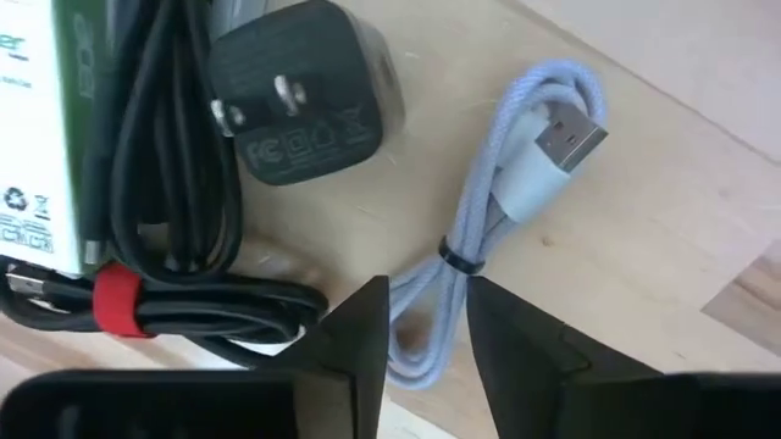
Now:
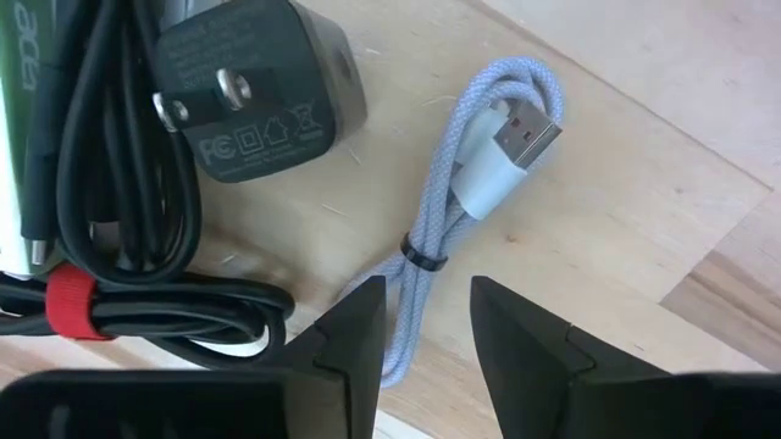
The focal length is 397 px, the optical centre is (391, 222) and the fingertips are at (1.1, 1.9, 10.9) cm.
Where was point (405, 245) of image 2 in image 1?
[443, 248]
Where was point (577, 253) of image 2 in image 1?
[615, 257]
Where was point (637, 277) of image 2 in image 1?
[678, 282]
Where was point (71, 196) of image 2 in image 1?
[125, 199]
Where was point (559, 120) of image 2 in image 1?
[603, 123]
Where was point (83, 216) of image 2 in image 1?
[134, 218]
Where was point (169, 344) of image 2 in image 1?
[207, 343]
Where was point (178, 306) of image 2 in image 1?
[218, 306]
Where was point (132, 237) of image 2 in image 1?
[179, 238]
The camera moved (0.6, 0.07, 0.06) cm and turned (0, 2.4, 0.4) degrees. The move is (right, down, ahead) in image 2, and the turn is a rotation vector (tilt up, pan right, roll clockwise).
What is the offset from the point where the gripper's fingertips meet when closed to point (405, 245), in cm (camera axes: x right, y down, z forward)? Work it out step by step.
Same point in image 1: (443, 248)
Lens distortion: small
Without the rotation = (443, 248) rotated by (0, -2.4, -0.4) degrees = (426, 248)
Parallax in x = 426 - 405 = 21 px
Pixels from centre = 426 - 391 = 35 px
Depth = (focal length * move right - pixels from centre * move ahead) / parallax = (397 * 0.6 - 35 * 0.06) / 21 = (238.2 - 2.1) / 21 = 236.1 / 21 = 11.2 cm
Right of the camera = (x - centre x) * depth / focal length = (405 - 391) * 11.2 / 397 = 0.4 cm
Down from the camera = (y - centre y) * depth / focal length = (245 - 222) * 11.2 / 397 = 0.6 cm
Offset = (right, down, depth) - fingertips = (0.4, 0.6, 11.2) - (1.1, 1.9, 10.9) = (-0.7, -1.3, 0.3) cm
Between the fingers? maybe
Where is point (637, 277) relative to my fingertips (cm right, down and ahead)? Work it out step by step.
Same point in image 1: (678, 282)
Lens distortion: small
Without the rotation = (678, 282) rotated by (0, -2.4, -0.4) degrees = (654, 278)
Parallax in x = 654 - 637 = 17 px
Pixels from centre = 654 - 391 = 263 px
Depth = (focal length * move right - pixels from centre * move ahead) / parallax = (397 * 0.6 - 263 * 0.06) / 17 = (238.2 - 15.78) / 17 = 222.42 / 17 = 13.1 cm
Right of the camera = (x - centre x) * depth / focal length = (637 - 391) * 13.1 / 397 = 8.1 cm
Down from the camera = (y - centre y) * depth / focal length = (277 - 222) * 13.1 / 397 = 1.8 cm
Offset = (right, down, depth) - fingertips = (8.1, 1.8, 13.1) - (1.1, 1.9, 10.9) = (7.0, -0.1, 2.2) cm
Between the fingers? no
